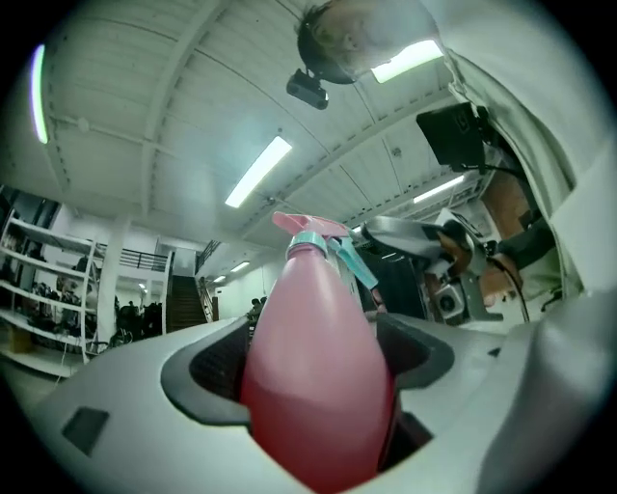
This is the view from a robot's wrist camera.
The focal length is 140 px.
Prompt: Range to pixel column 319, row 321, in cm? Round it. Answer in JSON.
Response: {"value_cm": 8}

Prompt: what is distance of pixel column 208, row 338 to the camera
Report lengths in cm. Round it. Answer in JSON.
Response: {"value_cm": 6}

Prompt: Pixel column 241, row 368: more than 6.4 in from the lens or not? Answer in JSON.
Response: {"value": false}

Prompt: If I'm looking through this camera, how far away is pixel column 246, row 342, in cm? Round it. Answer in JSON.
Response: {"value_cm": 10}

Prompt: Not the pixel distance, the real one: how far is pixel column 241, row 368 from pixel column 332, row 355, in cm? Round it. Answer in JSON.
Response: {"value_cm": 7}

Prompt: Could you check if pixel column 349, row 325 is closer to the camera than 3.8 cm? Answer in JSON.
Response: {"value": false}

